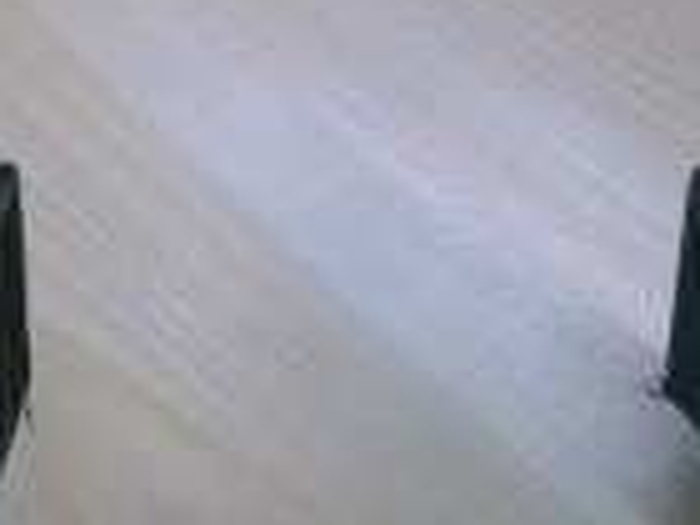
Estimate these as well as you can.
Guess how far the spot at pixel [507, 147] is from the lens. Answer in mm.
146
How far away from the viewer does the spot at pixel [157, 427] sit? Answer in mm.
143
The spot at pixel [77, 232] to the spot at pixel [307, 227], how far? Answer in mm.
36
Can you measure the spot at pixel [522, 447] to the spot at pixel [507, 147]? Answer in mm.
40
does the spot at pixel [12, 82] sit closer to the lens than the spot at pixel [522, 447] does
no
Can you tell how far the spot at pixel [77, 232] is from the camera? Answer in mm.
160
